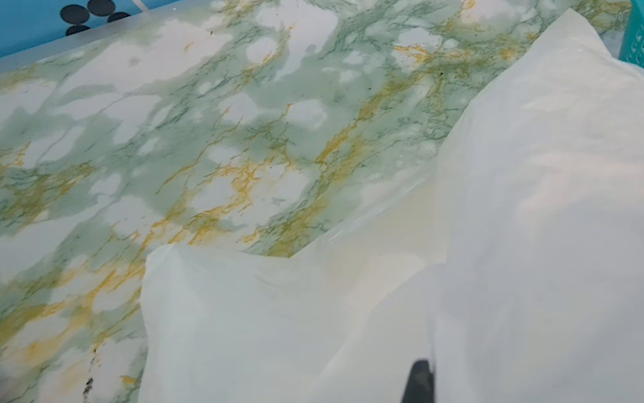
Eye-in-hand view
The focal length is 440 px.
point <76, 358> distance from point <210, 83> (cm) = 19.8
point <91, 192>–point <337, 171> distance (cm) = 17.6
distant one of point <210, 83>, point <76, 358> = point <210, 83>
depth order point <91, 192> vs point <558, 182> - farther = point <91, 192>
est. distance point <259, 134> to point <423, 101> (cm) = 13.7
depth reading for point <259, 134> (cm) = 37.3
